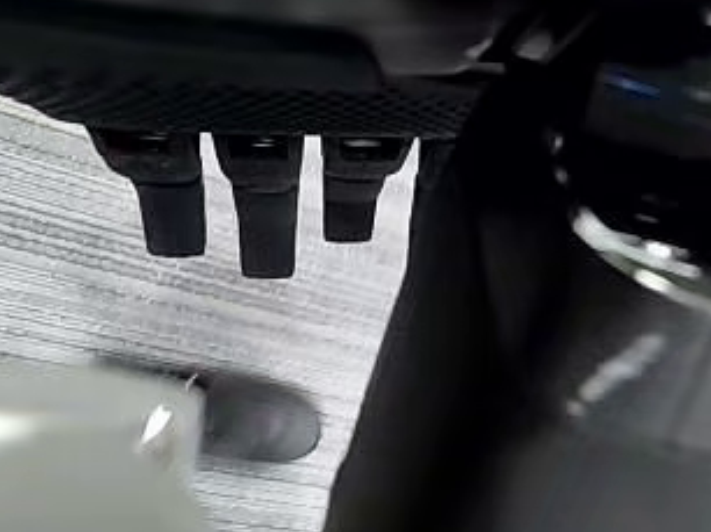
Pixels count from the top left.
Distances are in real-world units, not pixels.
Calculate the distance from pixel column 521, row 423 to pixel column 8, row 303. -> The distance is about 56.0cm.
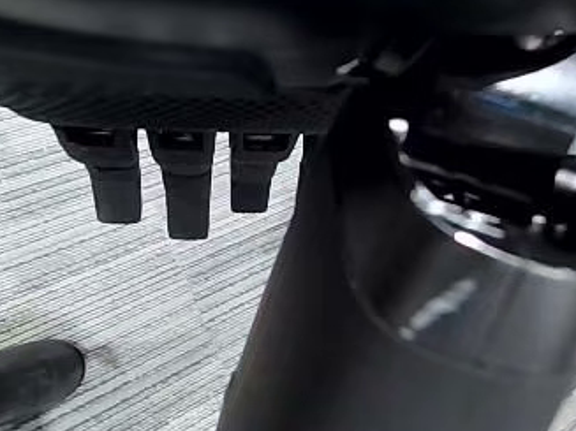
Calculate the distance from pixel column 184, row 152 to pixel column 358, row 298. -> The distance is about 7.0cm.
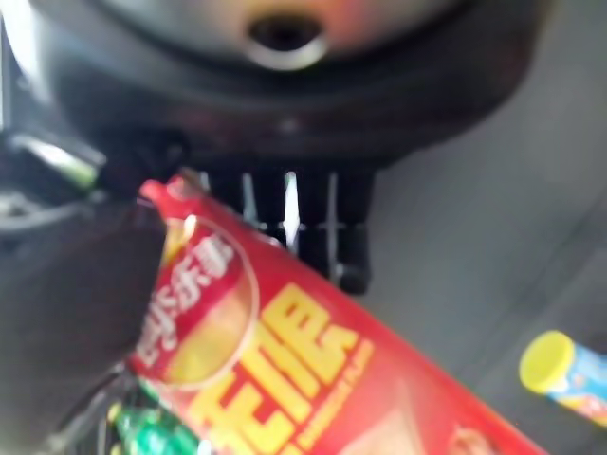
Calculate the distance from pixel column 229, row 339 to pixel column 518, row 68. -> The distance is about 9.0cm.
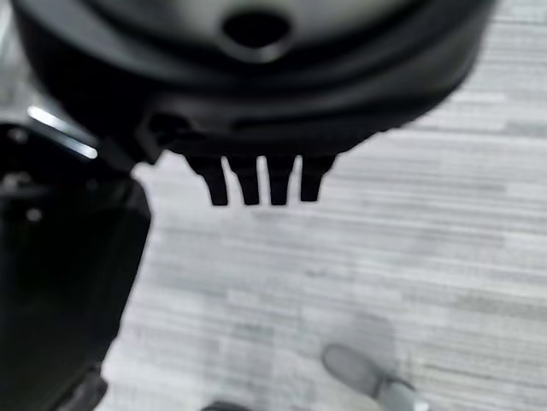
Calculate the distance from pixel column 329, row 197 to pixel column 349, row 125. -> The distance is about 57.8cm.
